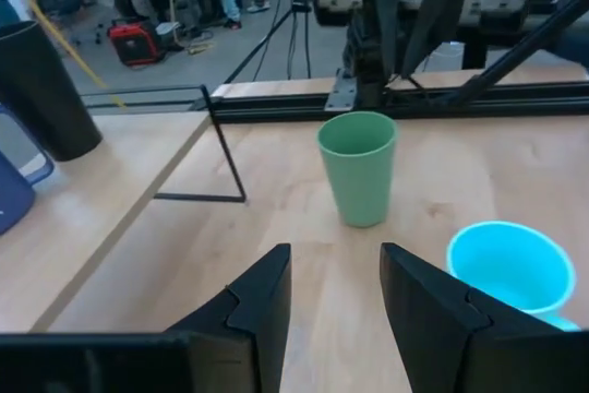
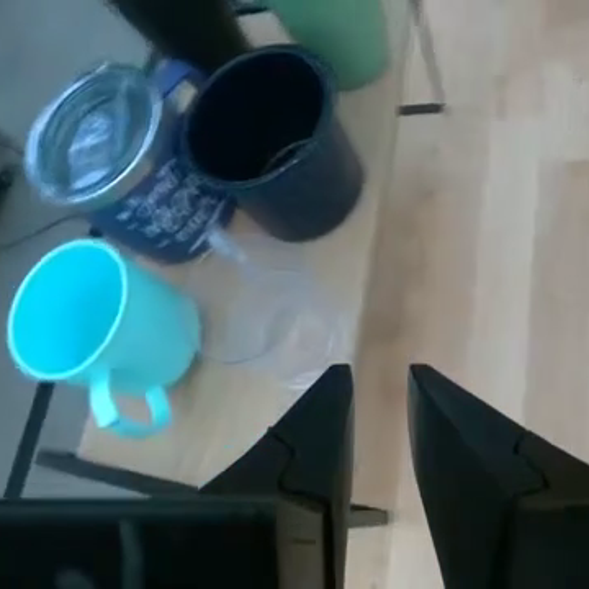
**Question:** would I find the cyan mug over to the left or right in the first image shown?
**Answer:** Right.

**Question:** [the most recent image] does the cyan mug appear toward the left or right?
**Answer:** Left.

